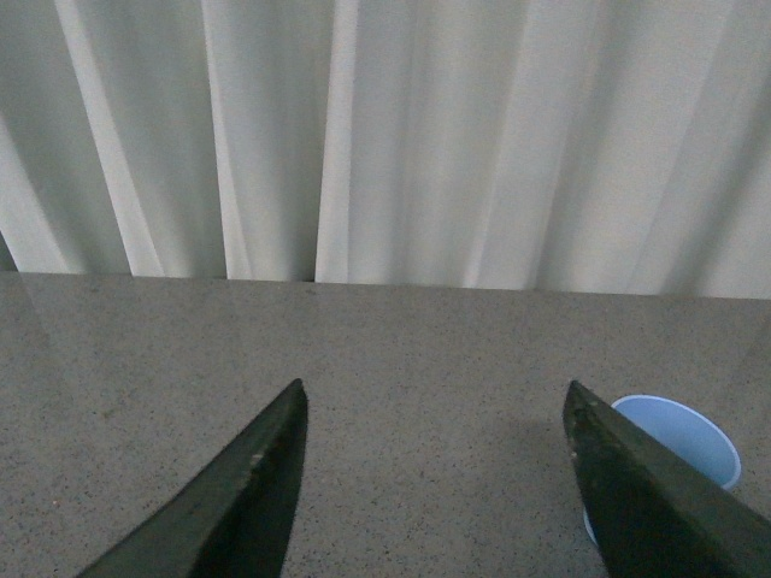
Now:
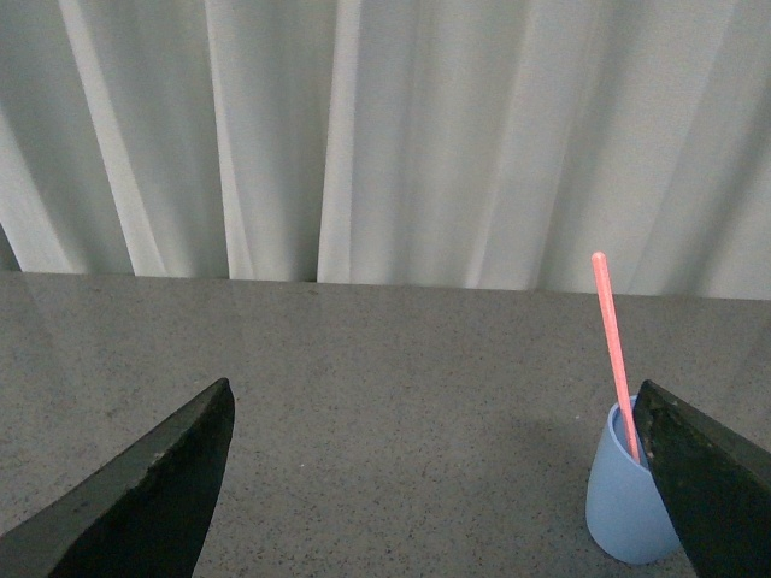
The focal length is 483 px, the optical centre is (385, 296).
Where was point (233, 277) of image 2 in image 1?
[230, 277]
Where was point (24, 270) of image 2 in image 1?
[21, 270]
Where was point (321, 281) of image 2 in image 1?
[319, 280]
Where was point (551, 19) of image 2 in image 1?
[548, 19]
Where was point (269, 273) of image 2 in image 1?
[266, 273]
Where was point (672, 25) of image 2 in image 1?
[670, 25]
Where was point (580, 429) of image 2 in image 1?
hidden
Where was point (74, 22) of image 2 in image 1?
[70, 21]
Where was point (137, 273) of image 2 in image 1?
[135, 274]
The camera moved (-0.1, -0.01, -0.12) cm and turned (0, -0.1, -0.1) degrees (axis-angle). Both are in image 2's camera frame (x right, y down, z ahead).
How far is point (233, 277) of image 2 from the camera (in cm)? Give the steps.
Same point in image 1: (230, 277)
Lens distortion: small
With the camera's turn undone = (230, 277) rotated by (0, 0.1, 0.1) degrees = (231, 277)
Shift in x = 231 - 233 = -2 px, too small to triangulate
Depth ≈ 66.5 cm
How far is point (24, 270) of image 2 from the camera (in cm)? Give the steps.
Same point in image 1: (21, 270)
Lens distortion: small
With the camera's turn undone = (21, 270) rotated by (0, 0.1, 0.1) degrees = (22, 269)
Shift in x = 22 - 24 = -2 px, too small to triangulate
Depth ≈ 66.6 cm
